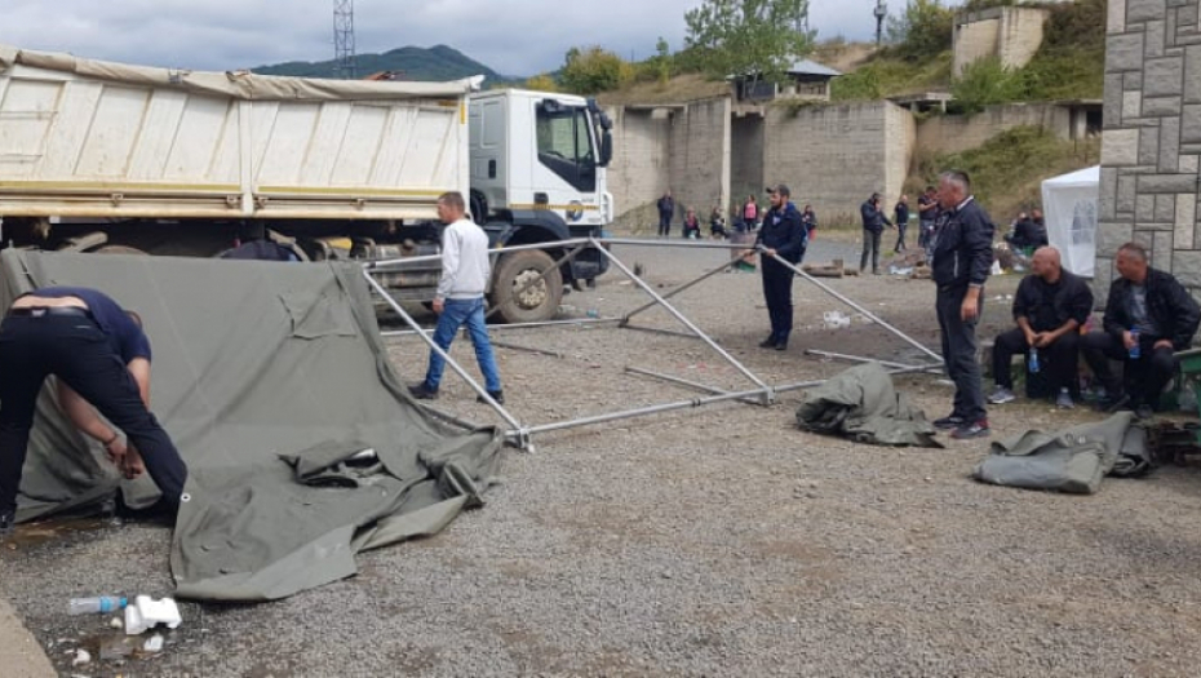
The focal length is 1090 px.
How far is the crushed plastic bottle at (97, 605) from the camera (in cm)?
446.9
